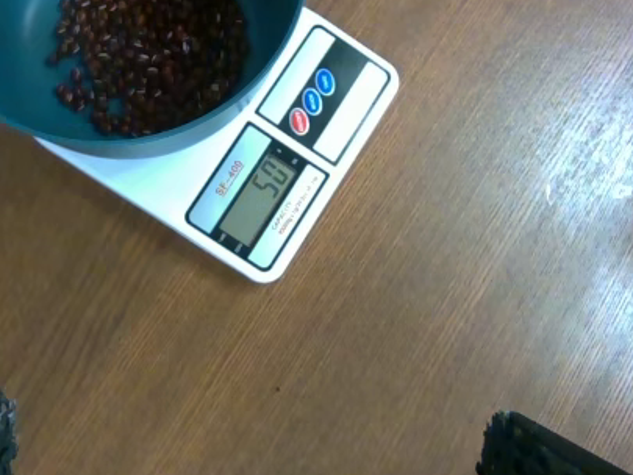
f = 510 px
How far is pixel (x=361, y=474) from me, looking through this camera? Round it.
0.28 meters
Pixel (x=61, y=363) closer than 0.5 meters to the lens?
yes
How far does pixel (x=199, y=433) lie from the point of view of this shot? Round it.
0.27 meters
